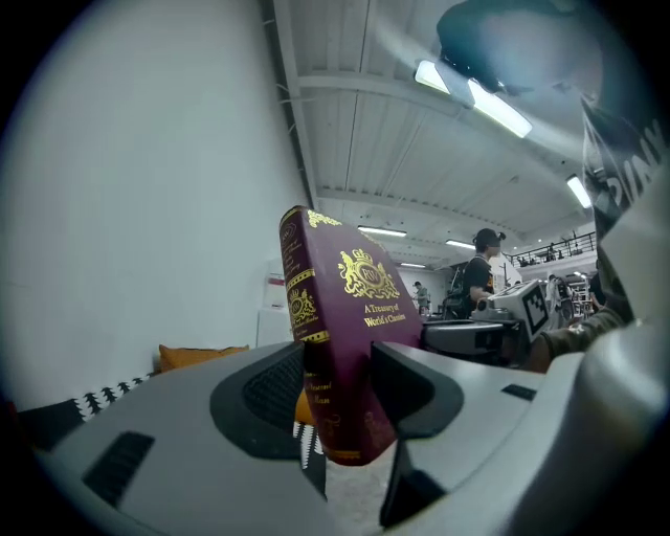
What depth does the camera see the book at (351, 305) at in meters?
Answer:
Around 0.11 m.
Which sits in front relative to the camera, pixel (336, 152) or pixel (328, 187)?
Answer:
Pretty sure it's pixel (336, 152).
I want to know how far pixel (217, 311) is from the camera. I need it in meters.
Answer:
I'd say 0.79 m.
I'd like the distance from the camera to pixel (334, 129). I need it in meters.
Answer:
Maybe 1.46 m.
If you measured straight from pixel (334, 129) to the book at (351, 305) with a ruler, what would you get in meters?
Answer:
It's about 2.09 m.
quick check: pixel (311, 278) or pixel (472, 239) closer to cam?
Answer:
Looks like pixel (311, 278).
How far back from the lens is pixel (327, 135) in meters?
Answer:
About 1.55 m from the camera.
